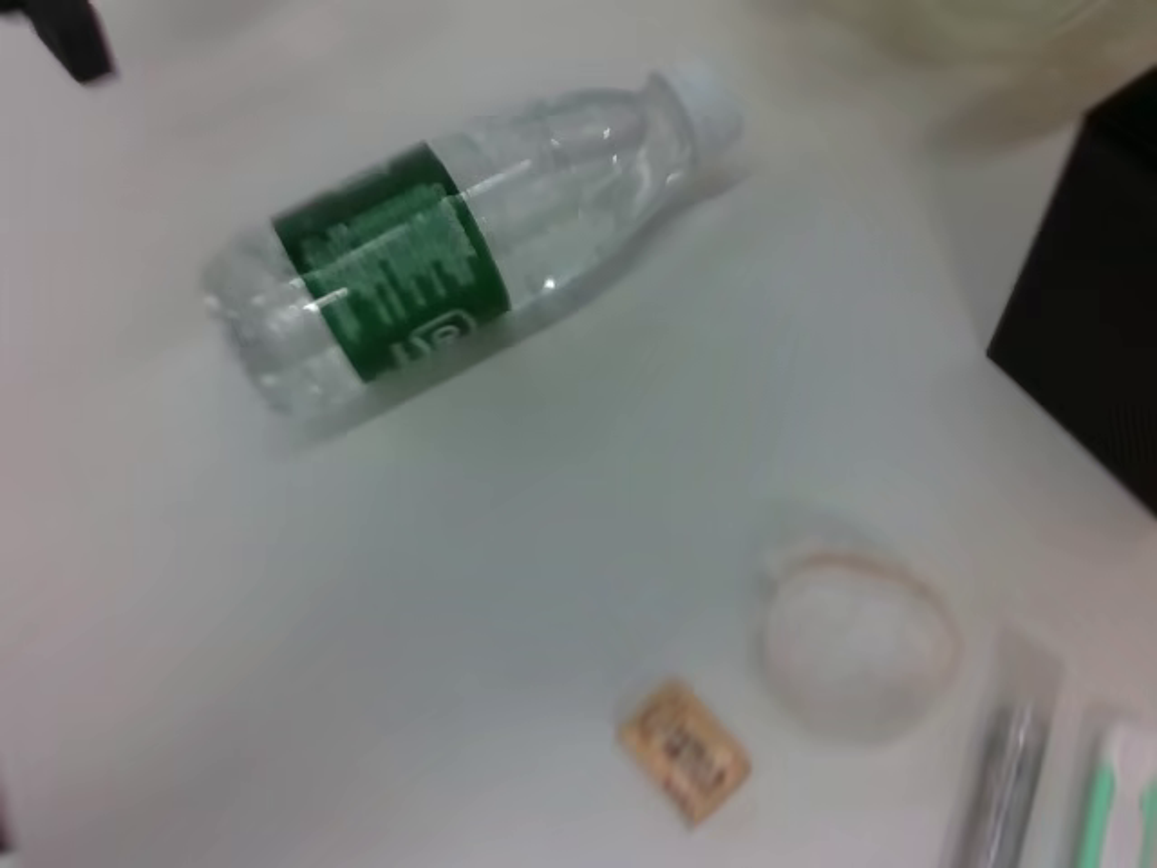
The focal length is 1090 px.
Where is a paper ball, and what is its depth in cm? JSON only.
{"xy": [855, 639], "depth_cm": 31.3}
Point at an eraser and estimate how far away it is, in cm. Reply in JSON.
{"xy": [684, 753], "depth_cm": 30.5}
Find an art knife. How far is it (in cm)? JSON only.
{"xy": [1116, 798], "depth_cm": 28.9}
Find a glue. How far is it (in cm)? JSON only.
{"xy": [998, 798], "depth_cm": 29.2}
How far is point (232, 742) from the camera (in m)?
0.320
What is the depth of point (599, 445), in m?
0.348
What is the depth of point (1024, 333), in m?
0.316
